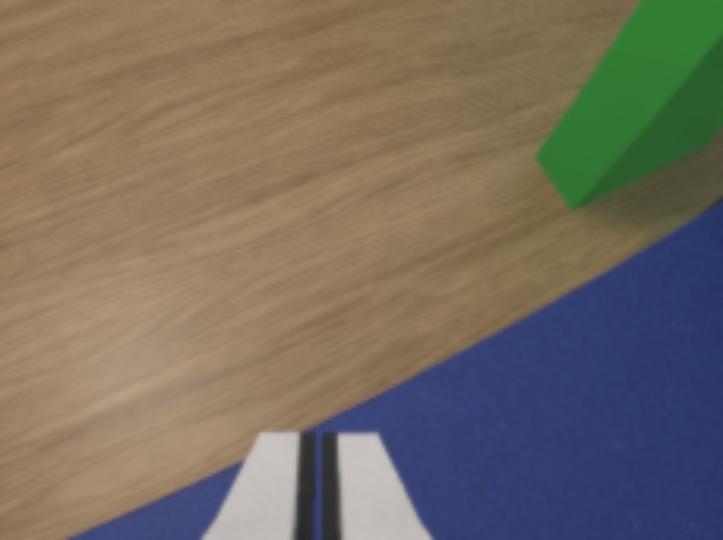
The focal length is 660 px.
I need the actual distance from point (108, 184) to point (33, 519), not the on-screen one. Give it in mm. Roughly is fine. about 616 millimetres
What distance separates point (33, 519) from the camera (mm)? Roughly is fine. about 888 millimetres
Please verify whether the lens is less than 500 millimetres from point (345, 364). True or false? false
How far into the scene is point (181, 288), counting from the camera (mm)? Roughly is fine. about 1102 millimetres
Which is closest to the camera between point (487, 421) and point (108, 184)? point (487, 421)
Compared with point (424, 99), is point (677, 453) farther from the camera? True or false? false
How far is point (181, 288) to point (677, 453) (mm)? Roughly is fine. about 891 millimetres
